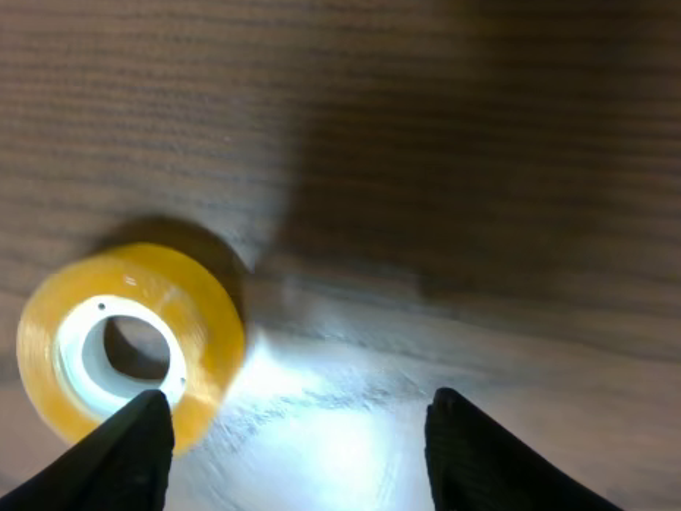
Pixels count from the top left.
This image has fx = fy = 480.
For this image, determine the depth of point (522, 375). Give it in millimetres. About 125 mm
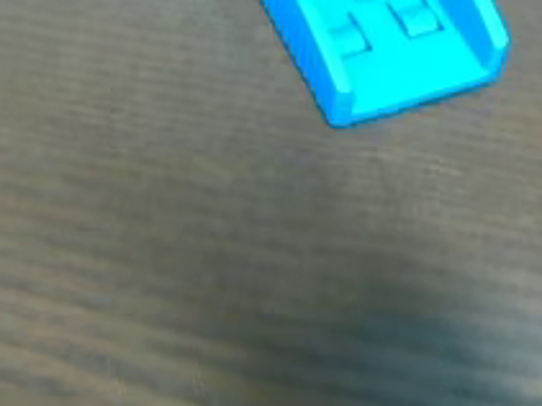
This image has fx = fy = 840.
For this image, determine the depth of point (533, 132). Give it in millimetres. About 230 mm
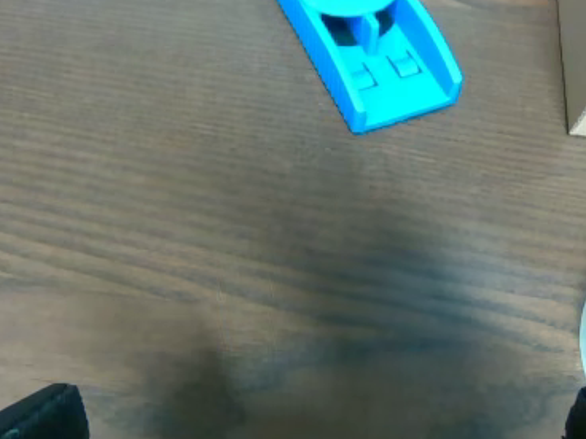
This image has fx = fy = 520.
For this image, determine the depth of point (10, 209). Give it in millimetres. About 208 mm
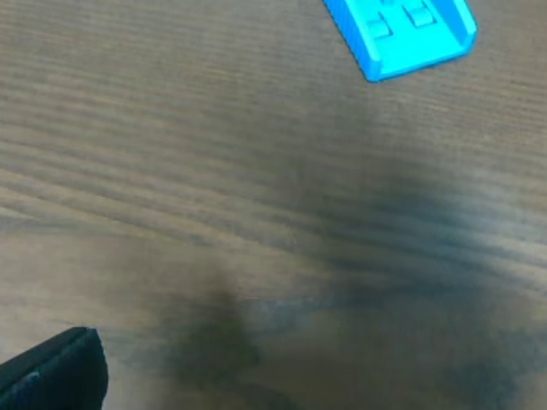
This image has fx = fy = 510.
For this image, determine the depth of point (546, 133). Give it in millimetres. About 202 mm
